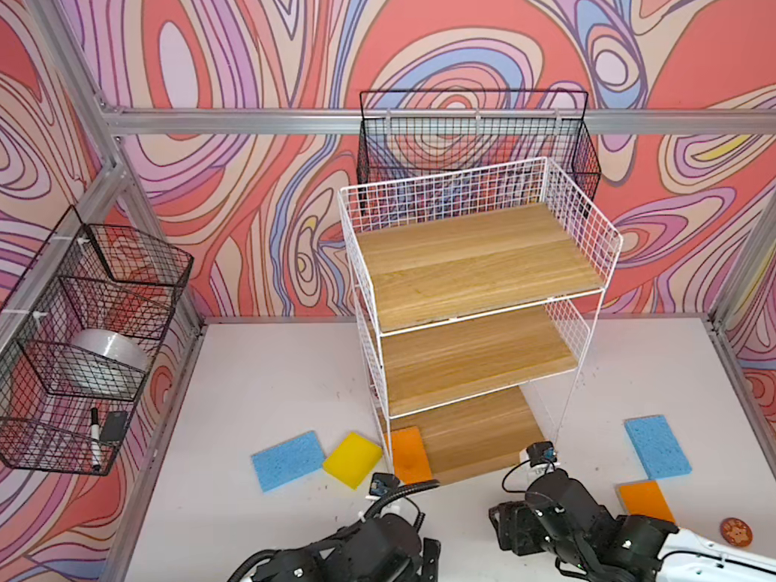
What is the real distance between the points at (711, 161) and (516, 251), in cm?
53.3
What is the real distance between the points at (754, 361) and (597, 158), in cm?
56.3
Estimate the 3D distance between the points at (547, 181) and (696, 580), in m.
0.551
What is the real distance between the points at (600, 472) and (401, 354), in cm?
43.5
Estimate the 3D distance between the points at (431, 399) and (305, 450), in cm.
32.8
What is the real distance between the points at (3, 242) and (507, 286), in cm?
65.8
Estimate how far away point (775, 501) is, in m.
0.968
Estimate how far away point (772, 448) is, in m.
1.084
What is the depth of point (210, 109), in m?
0.921
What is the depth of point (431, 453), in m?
0.992
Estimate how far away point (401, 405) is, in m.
0.779
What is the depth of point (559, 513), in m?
0.628
